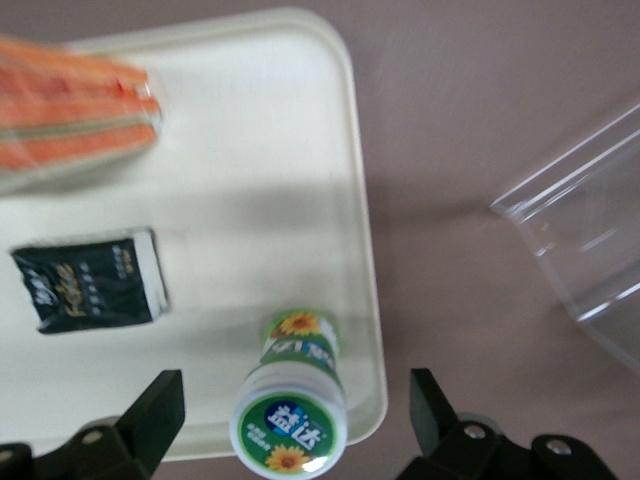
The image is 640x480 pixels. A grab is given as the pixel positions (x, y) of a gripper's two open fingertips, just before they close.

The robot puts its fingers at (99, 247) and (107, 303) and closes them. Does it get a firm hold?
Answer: No

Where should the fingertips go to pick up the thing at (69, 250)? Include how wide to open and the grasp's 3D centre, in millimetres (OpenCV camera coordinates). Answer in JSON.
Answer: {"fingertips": [[88, 217], [117, 331]], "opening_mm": 75, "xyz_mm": [-138, 22, 239]}

